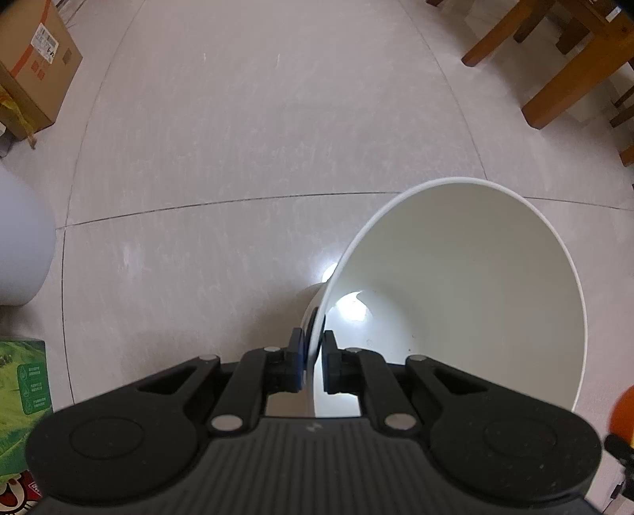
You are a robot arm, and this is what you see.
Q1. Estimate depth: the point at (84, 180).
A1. From the lens, the point at (84, 180) is about 38.4 cm away.

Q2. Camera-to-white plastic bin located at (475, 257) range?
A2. In this image, the depth of the white plastic bin located at (475, 257) is roughly 22.0 cm.

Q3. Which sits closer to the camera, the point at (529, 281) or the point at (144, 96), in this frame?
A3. Of the point at (529, 281) and the point at (144, 96), nearest the camera position is the point at (529, 281).

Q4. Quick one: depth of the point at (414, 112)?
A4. The camera is separated from the point at (414, 112) by 47.5 cm.

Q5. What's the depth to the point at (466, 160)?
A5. The point at (466, 160) has a depth from the camera of 47.1 cm.

